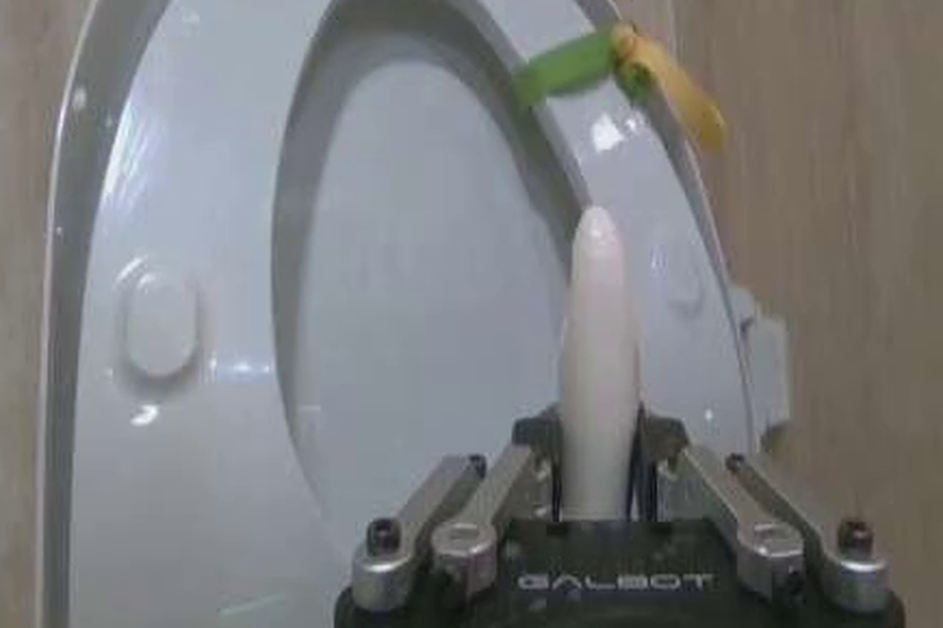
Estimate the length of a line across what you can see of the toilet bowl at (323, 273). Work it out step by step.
True size ~ 37.6 cm
Edges: (49, 271), (725, 278)
Apparent size = sqrt((725 - 49)**2 + (278 - 271)**2) = 676 px
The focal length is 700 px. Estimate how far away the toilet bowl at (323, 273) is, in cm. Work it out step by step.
Depth = focal length * true size / apparent size = 700 * 37.6 / 676 = 38.9 cm
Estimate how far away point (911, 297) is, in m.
0.68
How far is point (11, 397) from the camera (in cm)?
56.2
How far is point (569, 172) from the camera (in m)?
0.47
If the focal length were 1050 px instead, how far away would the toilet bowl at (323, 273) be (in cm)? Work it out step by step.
Depth = focal length * true size / apparent size = 1050 * 37.6 / 676 = 58.4 cm
